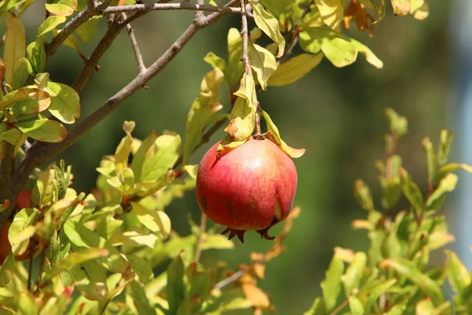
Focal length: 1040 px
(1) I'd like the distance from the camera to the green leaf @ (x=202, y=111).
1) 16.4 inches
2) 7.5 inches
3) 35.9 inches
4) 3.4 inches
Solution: 3
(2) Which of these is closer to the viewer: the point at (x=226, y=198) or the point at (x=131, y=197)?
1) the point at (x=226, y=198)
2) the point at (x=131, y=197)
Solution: 1
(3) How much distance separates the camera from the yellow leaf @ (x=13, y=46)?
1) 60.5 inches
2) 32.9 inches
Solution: 2
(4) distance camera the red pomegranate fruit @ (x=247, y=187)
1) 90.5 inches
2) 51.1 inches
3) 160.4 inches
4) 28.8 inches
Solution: 4
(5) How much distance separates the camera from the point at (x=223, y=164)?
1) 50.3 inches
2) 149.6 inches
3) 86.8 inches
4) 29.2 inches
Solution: 4
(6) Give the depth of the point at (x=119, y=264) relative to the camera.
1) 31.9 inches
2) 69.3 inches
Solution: 1
